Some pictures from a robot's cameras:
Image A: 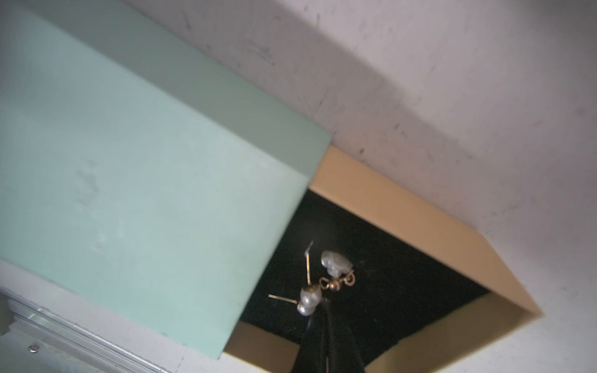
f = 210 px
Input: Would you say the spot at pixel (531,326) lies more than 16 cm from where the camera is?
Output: no
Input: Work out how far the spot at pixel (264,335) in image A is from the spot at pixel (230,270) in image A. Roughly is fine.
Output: about 8 cm
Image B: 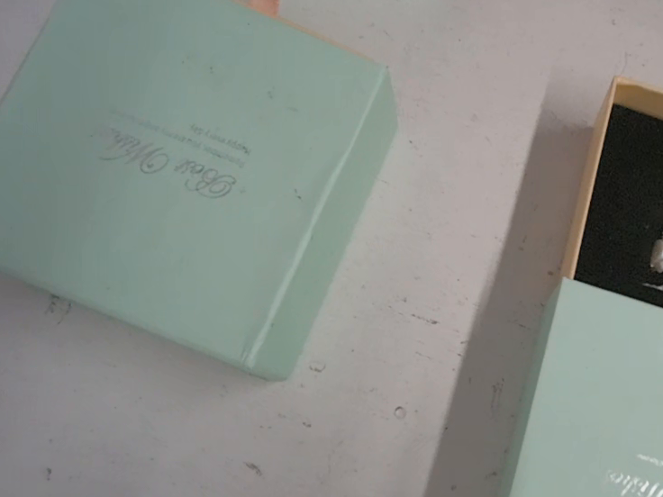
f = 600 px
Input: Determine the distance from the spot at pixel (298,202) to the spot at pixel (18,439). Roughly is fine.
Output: about 11 cm
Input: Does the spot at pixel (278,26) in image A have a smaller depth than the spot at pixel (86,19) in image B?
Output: yes
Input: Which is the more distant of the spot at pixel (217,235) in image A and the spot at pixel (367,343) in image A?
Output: the spot at pixel (367,343) in image A
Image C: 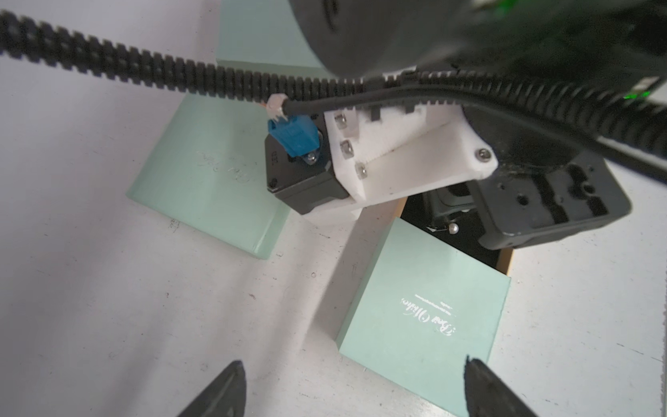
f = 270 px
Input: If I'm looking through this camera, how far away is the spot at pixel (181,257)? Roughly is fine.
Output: about 20 cm
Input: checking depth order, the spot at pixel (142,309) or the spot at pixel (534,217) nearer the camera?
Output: the spot at pixel (534,217)
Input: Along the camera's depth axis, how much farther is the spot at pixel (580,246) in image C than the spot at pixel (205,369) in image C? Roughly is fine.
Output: about 5 cm
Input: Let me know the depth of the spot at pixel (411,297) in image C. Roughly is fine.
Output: about 18 cm
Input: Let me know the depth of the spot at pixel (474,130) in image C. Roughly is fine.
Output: about 11 cm
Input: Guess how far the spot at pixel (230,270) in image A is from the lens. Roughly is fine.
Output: about 7 cm
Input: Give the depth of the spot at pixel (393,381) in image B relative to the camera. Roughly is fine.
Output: about 20 cm
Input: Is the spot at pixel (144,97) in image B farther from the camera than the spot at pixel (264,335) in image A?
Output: yes
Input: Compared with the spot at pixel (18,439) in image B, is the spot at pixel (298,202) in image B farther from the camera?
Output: no
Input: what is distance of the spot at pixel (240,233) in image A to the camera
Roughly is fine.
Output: about 6 cm
